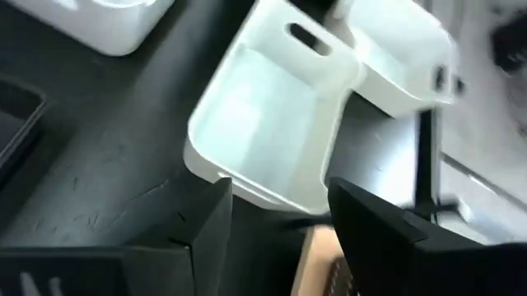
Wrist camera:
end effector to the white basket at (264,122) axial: 22.2 cm
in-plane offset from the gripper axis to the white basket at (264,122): left 0.6 cm, down 2.9 cm
